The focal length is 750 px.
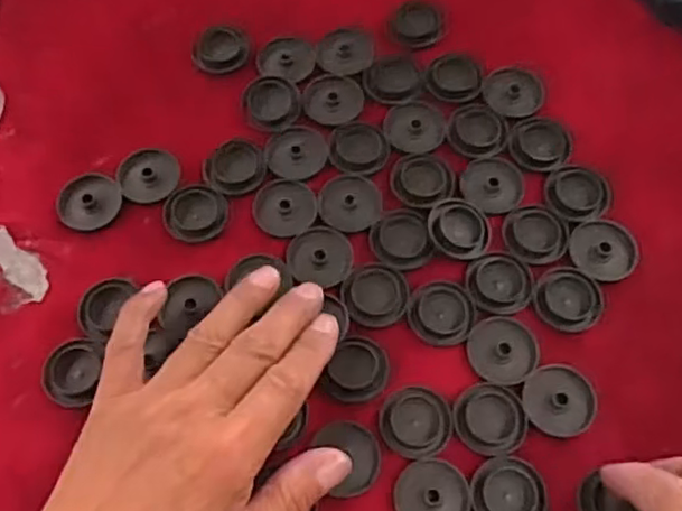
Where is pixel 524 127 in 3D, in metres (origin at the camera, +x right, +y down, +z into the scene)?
(0.099, -0.069, 0.413)

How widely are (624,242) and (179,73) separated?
0.261m

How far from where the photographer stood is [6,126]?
1.357 ft

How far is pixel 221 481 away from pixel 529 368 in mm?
158

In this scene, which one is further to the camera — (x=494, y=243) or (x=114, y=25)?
(x=114, y=25)

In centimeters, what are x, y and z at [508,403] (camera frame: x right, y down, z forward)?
(7.8, 6.9, 35.0)

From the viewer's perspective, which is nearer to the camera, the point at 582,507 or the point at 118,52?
the point at 582,507

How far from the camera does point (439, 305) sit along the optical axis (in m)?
0.371

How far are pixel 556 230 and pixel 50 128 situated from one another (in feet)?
0.921

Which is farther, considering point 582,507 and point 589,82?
point 589,82

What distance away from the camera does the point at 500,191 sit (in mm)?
403

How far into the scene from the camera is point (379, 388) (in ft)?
1.157

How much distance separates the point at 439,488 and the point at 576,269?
0.419 ft

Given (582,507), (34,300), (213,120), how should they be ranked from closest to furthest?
(582,507)
(34,300)
(213,120)

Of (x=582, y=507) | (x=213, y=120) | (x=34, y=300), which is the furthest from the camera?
(x=213, y=120)

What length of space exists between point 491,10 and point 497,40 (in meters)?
0.020

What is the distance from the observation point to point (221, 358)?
31.8 cm

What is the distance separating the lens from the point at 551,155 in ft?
1.343

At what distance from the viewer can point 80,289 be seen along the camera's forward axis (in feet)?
1.227

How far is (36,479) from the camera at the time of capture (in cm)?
33.8

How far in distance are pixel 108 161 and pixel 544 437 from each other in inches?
10.36

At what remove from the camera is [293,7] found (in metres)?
0.457

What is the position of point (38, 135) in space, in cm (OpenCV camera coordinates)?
(-16.9, -6.7, 41.4)
